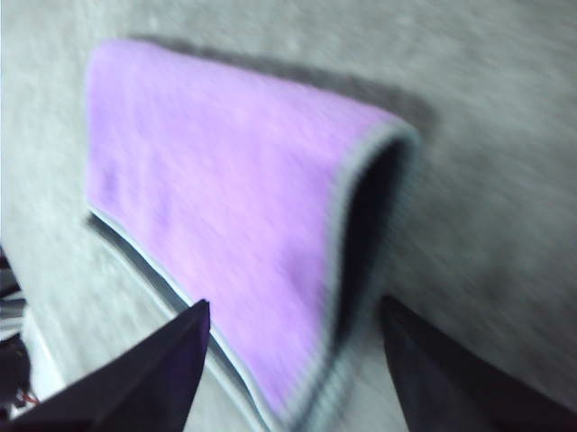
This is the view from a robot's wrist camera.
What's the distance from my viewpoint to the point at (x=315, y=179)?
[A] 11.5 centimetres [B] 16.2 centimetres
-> A
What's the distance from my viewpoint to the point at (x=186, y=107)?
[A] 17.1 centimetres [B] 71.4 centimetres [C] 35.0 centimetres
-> A
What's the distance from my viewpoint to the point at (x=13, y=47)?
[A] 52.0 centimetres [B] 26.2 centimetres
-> A
